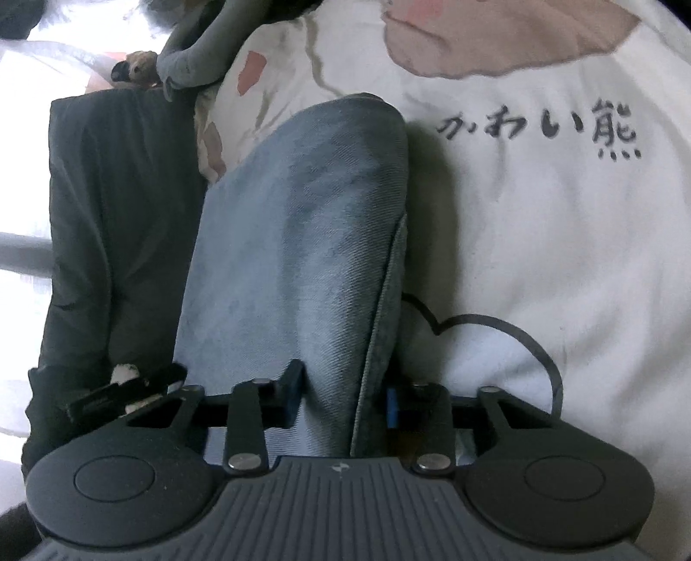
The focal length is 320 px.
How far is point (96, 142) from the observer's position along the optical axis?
18.77 inches

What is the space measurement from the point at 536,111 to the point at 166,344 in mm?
744

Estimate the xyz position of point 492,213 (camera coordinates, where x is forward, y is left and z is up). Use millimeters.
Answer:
(115, -58, 32)

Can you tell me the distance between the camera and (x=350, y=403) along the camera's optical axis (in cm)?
10.4

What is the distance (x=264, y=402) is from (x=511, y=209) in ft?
0.361

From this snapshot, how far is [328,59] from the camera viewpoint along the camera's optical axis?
0.854ft

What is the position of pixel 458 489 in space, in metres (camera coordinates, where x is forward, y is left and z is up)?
(0.049, -0.021, -0.036)

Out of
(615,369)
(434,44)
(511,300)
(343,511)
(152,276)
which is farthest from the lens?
(152,276)

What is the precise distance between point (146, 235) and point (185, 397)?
2.087 ft

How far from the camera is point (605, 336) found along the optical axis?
7.4 cm

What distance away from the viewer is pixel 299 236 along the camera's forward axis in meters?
0.136

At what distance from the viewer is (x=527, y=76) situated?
0.100 meters

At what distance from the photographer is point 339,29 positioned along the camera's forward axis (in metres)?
0.256

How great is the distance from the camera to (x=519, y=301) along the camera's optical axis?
0.334 ft

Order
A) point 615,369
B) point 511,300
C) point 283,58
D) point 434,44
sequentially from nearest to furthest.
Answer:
point 615,369, point 511,300, point 434,44, point 283,58

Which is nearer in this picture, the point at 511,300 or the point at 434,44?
the point at 511,300

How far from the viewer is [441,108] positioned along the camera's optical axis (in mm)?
141

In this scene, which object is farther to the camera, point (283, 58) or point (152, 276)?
point (152, 276)

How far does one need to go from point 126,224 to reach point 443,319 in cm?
67.5

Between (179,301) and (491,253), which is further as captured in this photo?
(179,301)

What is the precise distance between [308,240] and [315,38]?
34.0 centimetres

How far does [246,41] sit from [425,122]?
43.5 centimetres

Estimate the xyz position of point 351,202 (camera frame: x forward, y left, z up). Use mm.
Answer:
(120, -2, 35)
